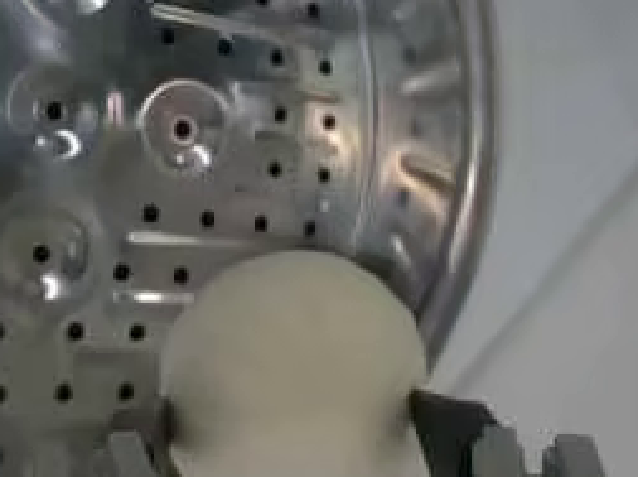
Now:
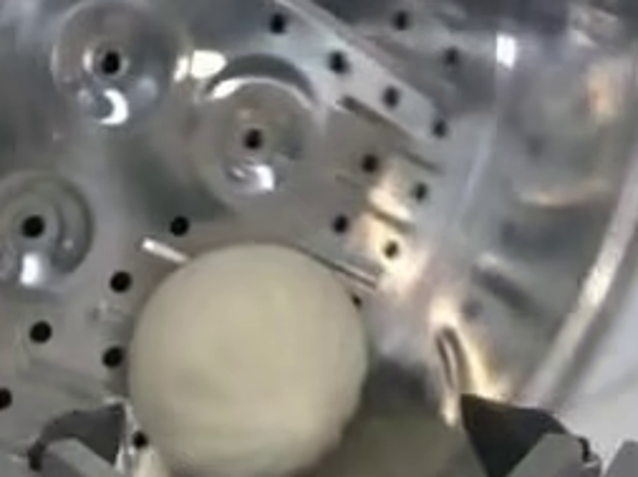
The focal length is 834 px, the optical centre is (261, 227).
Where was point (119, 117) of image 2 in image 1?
[76, 149]
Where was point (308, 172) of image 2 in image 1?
[235, 138]
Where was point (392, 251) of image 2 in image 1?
[324, 175]
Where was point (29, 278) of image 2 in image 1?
[52, 294]
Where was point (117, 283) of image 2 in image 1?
[119, 274]
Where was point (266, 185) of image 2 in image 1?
[205, 160]
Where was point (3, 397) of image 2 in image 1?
[65, 392]
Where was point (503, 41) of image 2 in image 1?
out of view
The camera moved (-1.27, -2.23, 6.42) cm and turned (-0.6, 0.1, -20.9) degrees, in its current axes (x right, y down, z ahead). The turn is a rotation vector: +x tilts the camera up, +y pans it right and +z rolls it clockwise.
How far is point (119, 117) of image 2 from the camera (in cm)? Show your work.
Same point in image 1: (76, 149)
Lens distortion: small
With the camera's turn undone = (76, 149) rotated by (0.6, -0.1, 20.9) degrees = (116, 79)
Disparity in y = 79 − 117 = -38 px
Pixels from centre = 79 − 227 = -148 px
Depth = (focal length × move down − pixels from centre × move ahead) ÷ disparity = (834 × (-2.23) − (-148) × 6.42) ÷ (-38) = (-1859.82 − (-950.16)) ÷ (-38) = -909.66 ÷ (-38) = 23.9 cm
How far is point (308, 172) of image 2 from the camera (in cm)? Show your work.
Same point in image 1: (235, 138)
Lens distortion: small
With the camera's turn undone = (235, 138) rotated by (0.6, -0.1, 20.9) degrees = (269, 126)
Disparity in y = 126 − 172 = -46 px
Pixels from centre = 126 − 227 = -101 px
Depth = (focal length × move down − pixels from centre × move ahead) ÷ disparity = (834 × (-2.23) − (-101) × 6.42) ÷ (-46) = (-1859.82 − (-648.42)) ÷ (-46) = -1211.4 ÷ (-46) = 26.3 cm
